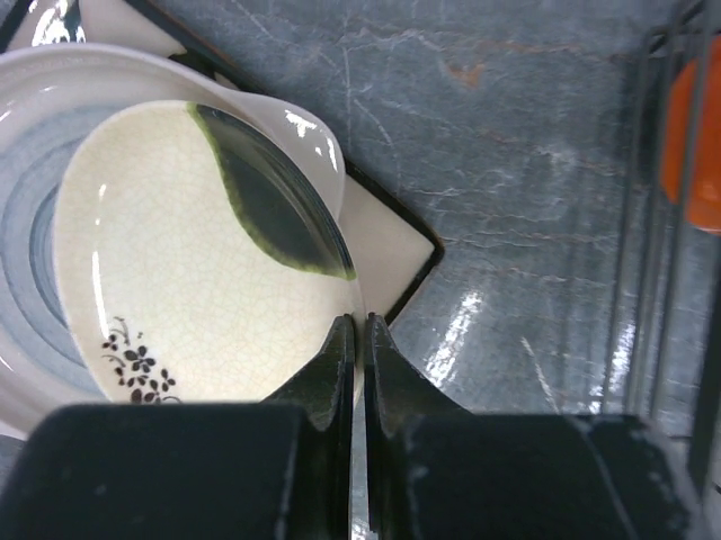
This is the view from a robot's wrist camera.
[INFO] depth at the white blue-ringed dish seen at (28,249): 8 in
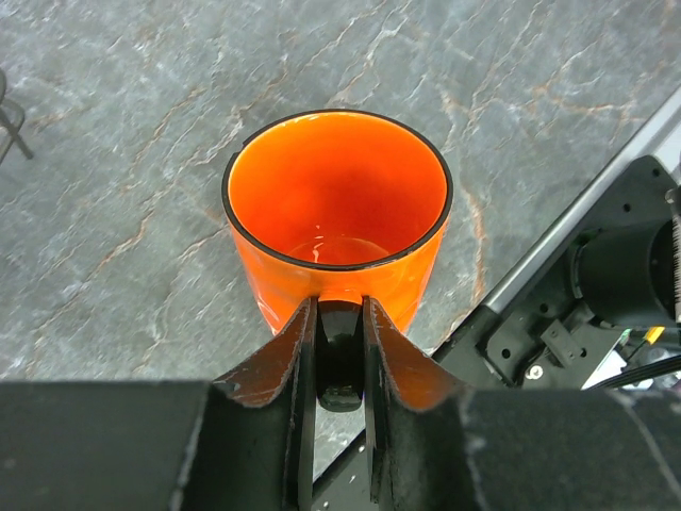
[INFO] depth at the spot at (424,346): 10 in
